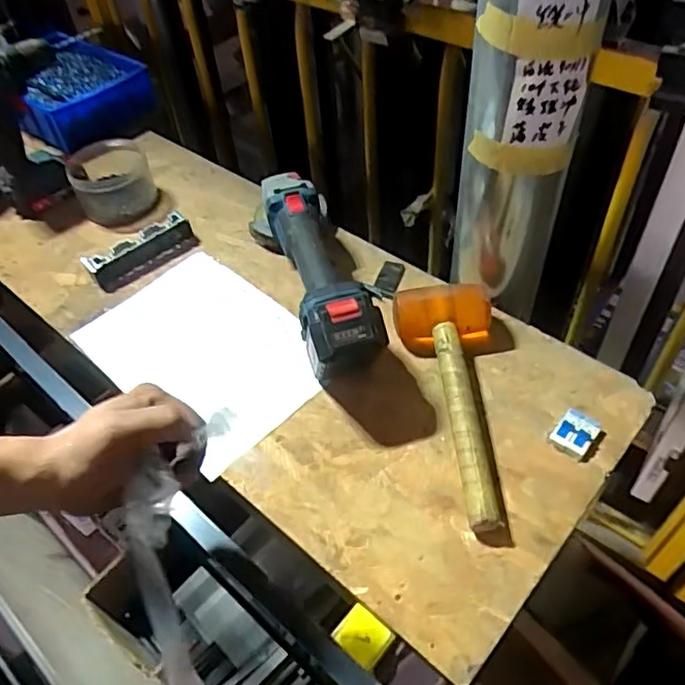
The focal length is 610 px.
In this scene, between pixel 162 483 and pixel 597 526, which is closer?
pixel 162 483

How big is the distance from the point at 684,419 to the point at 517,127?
0.824 meters

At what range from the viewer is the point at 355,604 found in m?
0.541

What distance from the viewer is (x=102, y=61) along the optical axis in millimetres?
1105

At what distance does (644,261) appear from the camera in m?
0.889

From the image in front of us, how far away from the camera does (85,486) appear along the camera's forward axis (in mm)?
422

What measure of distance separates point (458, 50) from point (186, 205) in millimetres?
472

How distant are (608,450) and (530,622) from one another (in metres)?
0.791

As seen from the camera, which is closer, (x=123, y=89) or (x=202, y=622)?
(x=202, y=622)

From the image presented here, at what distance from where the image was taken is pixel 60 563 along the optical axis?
61.47 inches

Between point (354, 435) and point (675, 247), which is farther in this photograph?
point (675, 247)

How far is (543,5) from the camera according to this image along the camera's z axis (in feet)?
1.656

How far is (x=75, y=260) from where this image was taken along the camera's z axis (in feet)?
2.831

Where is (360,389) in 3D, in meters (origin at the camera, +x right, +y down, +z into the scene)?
(0.020, 0.053, 0.687)

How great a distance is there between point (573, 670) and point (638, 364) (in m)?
0.636

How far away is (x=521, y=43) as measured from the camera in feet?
1.738

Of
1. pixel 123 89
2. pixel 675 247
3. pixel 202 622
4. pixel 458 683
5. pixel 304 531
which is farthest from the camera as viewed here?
pixel 123 89

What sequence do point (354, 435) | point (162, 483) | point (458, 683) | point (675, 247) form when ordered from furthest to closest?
point (675, 247)
point (354, 435)
point (458, 683)
point (162, 483)

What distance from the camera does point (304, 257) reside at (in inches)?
26.96

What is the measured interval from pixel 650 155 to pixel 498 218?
22.0cm

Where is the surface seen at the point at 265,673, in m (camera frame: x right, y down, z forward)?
(-0.112, 0.482, 0.882)

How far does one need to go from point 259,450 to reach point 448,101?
0.610 m

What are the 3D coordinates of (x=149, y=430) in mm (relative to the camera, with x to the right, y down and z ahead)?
(-127, 58, 399)
